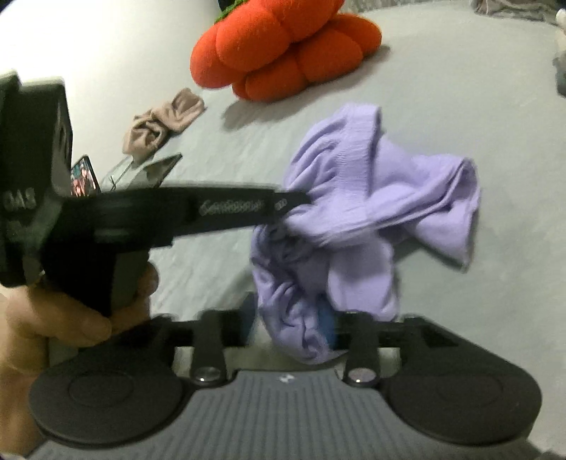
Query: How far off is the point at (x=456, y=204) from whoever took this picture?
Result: Roughly 13.3cm from the viewpoint.
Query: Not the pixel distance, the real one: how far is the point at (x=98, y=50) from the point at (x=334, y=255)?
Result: Around 214.6cm, point to point.
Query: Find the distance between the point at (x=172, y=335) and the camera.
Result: Around 8.0cm.
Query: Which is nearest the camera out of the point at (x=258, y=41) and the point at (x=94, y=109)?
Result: That would be the point at (x=258, y=41).
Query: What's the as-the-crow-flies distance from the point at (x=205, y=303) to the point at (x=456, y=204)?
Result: Around 21.5cm, point to point.
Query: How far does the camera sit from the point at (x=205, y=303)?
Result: That's 22.8cm.
